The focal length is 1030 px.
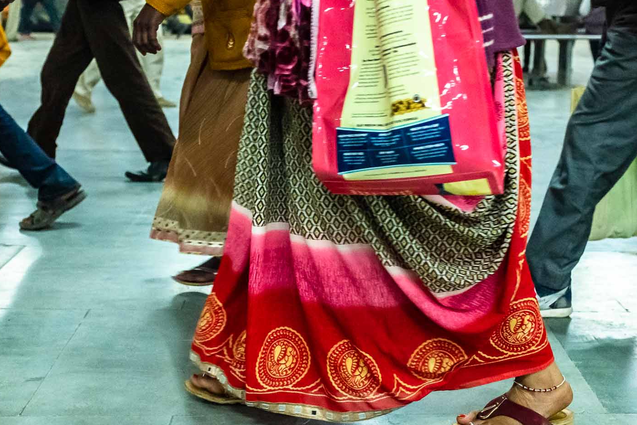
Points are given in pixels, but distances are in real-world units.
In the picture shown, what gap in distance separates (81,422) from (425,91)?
3.96 feet

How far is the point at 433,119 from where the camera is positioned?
192 cm

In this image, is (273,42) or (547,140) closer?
(273,42)

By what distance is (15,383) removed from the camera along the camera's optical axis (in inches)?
107

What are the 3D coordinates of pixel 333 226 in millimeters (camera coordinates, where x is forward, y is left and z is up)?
(2328, -34, -31)

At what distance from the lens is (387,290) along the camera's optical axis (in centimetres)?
234

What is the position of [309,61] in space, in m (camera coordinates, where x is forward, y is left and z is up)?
(2.15, 0.02, 0.32)

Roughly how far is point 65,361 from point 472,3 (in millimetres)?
1580

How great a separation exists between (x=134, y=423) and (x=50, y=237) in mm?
1974

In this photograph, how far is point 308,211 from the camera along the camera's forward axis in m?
2.34

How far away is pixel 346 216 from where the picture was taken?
2.32 meters

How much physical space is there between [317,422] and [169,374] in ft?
1.66

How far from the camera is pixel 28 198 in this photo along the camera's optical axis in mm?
5088

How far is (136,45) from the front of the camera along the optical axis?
2945mm

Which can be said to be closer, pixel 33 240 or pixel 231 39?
pixel 231 39

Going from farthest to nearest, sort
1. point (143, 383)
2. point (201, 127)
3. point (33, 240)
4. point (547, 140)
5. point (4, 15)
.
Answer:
point (4, 15), point (547, 140), point (33, 240), point (201, 127), point (143, 383)

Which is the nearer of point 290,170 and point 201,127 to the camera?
point 290,170

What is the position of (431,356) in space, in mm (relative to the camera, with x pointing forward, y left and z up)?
(2346, -258, -327)

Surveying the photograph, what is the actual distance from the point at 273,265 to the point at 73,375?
0.74 m

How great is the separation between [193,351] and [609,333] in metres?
1.34

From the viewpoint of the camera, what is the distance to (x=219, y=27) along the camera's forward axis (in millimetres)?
3069

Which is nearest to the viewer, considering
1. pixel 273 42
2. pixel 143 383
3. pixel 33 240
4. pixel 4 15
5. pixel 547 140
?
pixel 273 42

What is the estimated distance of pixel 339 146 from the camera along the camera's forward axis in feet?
6.60
